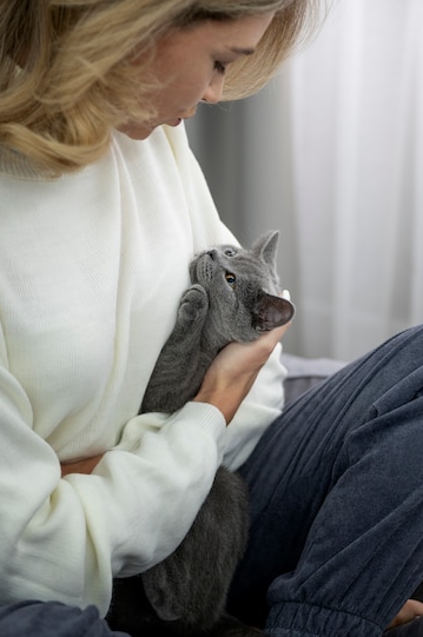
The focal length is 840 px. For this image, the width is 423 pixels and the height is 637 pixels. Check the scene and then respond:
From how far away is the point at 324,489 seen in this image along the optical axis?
1.30m

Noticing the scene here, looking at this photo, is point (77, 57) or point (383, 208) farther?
point (383, 208)

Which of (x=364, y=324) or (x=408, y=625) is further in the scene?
(x=364, y=324)

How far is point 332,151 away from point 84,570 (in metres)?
1.81

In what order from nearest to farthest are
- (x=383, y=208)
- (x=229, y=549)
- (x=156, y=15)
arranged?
(x=156, y=15), (x=229, y=549), (x=383, y=208)

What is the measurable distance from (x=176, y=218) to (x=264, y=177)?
4.58 feet

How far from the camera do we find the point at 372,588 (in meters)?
1.15

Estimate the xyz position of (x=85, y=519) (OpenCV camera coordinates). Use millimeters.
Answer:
(-156, 250, 1054)

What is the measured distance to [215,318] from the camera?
1336mm

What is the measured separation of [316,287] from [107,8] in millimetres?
1821

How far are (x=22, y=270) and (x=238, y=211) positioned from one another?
5.73 feet

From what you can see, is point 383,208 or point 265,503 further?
point 383,208

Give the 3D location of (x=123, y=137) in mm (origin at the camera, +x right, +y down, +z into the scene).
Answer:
(-133, -274, 1271)

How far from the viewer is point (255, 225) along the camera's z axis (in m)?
2.73

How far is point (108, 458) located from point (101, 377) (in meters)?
0.11

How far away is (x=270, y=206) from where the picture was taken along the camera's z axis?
2679 mm

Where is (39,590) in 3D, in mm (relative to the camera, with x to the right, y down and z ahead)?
(-210, 332, 1039)

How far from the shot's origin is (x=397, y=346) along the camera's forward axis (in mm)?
1304

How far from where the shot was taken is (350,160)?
8.20ft

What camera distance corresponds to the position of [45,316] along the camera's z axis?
1.07 meters

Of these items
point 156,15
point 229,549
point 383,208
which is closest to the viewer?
point 156,15

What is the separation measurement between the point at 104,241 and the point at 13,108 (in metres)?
0.21

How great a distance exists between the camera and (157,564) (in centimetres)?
121
